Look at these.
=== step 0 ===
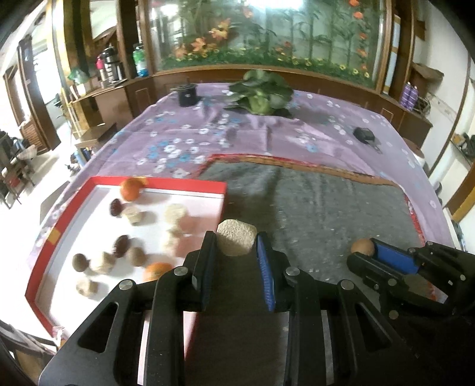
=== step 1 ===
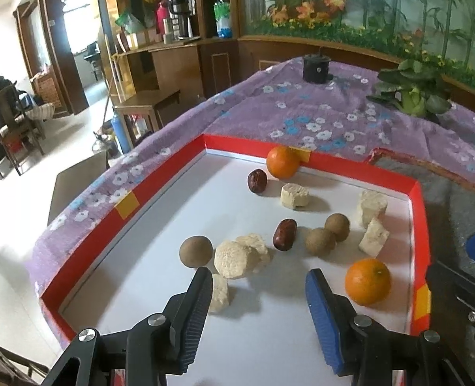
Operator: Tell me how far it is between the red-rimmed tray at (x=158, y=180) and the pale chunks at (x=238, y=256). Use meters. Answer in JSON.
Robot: {"answer_m": 0.144}
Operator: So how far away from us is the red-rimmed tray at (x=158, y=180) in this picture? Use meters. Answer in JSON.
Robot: {"answer_m": 0.250}
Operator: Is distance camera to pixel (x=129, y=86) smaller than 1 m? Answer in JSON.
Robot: {"answer": false}
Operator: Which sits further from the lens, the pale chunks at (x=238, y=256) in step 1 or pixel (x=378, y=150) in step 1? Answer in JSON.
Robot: {"answer": "pixel (x=378, y=150) in step 1"}
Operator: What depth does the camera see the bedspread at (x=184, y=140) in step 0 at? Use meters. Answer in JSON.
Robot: {"answer_m": 0.361}
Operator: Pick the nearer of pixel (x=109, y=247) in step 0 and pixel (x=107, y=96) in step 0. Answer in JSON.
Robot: {"answer": "pixel (x=109, y=247) in step 0"}
